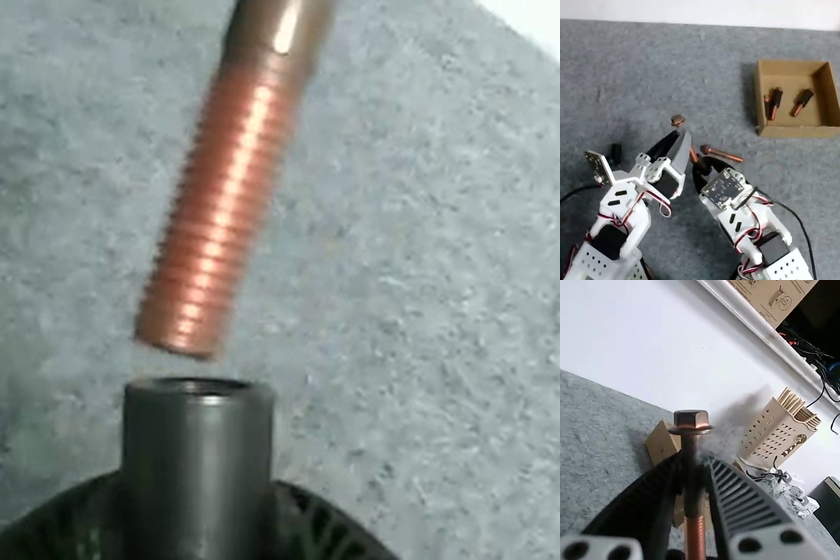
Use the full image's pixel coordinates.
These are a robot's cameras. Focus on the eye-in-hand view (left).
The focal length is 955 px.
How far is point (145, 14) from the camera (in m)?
0.353
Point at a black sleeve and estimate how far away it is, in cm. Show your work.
Pixel: (193, 525)
Endpoints: (121, 535), (276, 537)
Apparent span = √((276 - 121)² + (537 - 535)²) = 155 px
Actual span ≈ 1.9 cm
Distance = focal length · actual span / apparent span = 955 · 1.9 / 155 = 11.7 cm
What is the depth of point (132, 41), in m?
0.338
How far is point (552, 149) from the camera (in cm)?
38.8
